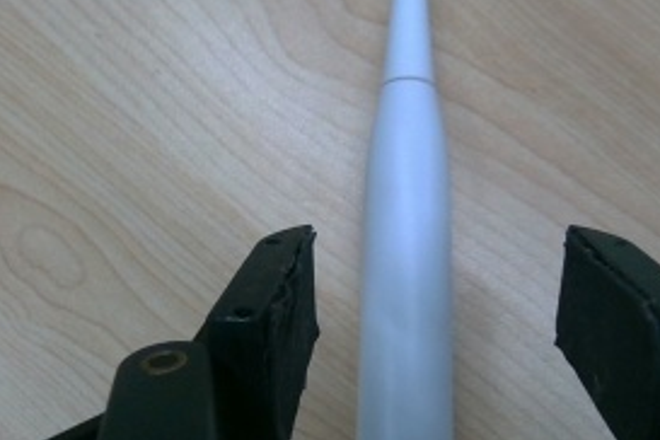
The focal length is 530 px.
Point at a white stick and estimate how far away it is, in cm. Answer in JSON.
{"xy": [407, 404], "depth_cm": 12.8}
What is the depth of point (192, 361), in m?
0.068
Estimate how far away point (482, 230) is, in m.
0.159
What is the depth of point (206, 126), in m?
0.164
